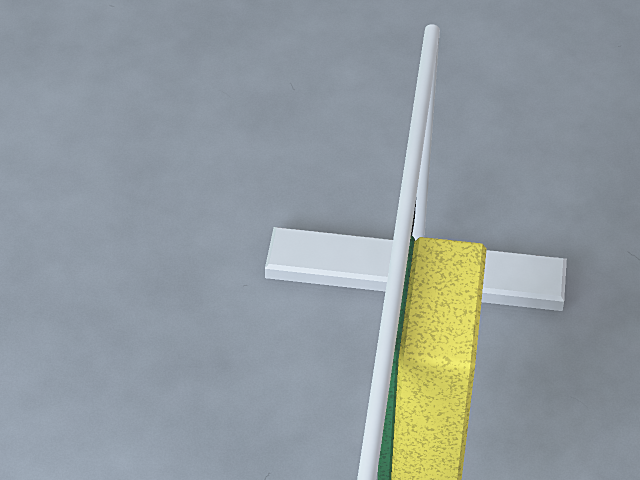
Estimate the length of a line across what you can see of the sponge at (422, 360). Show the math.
Real span ≈ 3.2 cm
Endpoints: (393, 357), (474, 366)
Span in the image = √((474 − 393)² + (366 − 357)²) = 81 px
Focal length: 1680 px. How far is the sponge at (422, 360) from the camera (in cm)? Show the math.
Distance from the camera = focal length × real span ÷ span in the image = 1680 × 3.2 ÷ 81 = 66.4 cm
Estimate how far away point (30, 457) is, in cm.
83.4
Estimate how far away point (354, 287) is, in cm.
90.2
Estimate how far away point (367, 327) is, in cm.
88.8
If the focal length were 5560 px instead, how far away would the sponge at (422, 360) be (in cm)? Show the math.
Distance from the camera = focal length × real span ÷ span in the image = 5560 × 3.2 ÷ 81 = 219.7 cm
